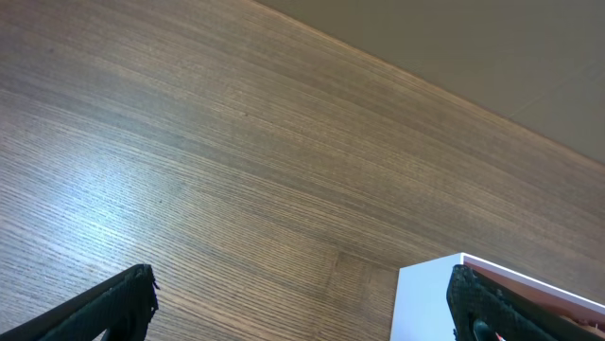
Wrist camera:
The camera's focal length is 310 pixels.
The depth of the spot at (368,176) is 350 mm.
In this image, the depth of the spot at (233,171) is roughly 313 mm.
The vector from the spot at (368,176) to the spot at (361,115) has a length of 86 mm.
The camera is separated from the spot at (359,225) by 321 mm.
Measured in 3D, the distance from the spot at (233,171) to the spot at (495,180) is 330 mm.
The distance between the lens and the spot at (495,180) is 394 mm.
